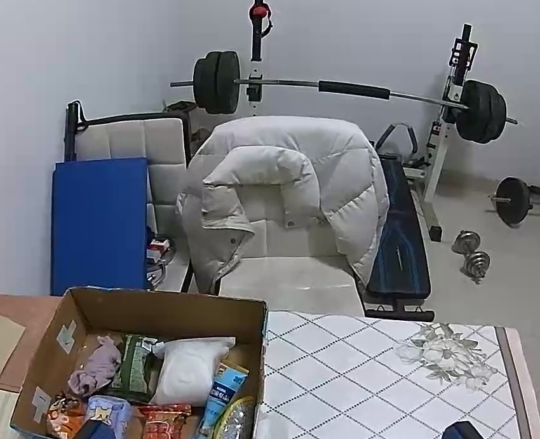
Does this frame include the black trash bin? Nope.
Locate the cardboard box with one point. 178,308
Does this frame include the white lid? Nope.
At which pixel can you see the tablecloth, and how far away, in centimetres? 380,389, 55.1 cm
